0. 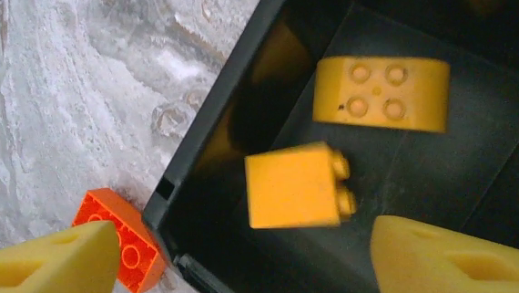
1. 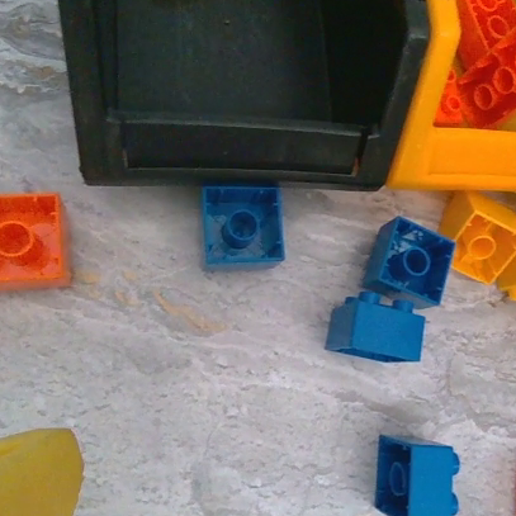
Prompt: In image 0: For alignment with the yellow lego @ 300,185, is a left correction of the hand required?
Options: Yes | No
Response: No

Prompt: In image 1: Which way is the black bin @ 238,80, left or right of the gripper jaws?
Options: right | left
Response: left

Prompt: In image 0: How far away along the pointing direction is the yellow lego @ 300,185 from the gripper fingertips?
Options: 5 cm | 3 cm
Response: 5 cm

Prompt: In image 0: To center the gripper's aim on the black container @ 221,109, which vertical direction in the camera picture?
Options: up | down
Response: up

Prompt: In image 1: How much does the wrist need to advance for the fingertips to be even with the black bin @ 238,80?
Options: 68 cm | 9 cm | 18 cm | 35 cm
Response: 18 cm

